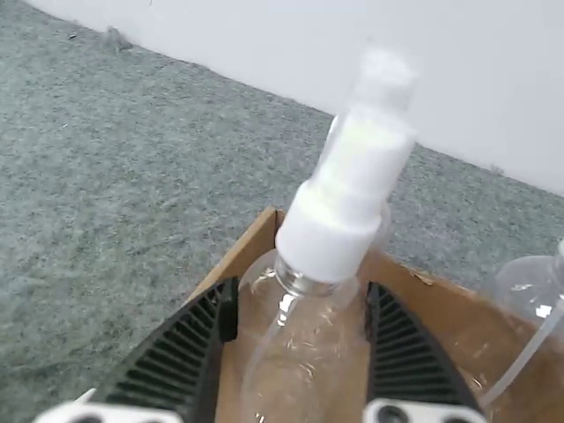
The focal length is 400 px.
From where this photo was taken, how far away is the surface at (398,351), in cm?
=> 9.4 centimeters
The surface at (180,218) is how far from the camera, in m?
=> 0.305 meters
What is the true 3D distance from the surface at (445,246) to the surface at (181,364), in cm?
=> 29.3 centimeters
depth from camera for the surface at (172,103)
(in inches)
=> 16.5 inches
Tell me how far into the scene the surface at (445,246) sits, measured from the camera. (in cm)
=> 33.9 centimeters
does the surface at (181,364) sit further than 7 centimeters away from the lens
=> yes
